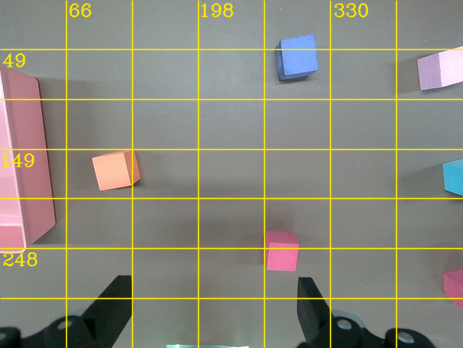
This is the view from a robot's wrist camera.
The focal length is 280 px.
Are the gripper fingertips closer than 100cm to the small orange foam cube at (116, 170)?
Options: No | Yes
Yes
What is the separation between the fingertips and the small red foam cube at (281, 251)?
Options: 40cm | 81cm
40cm
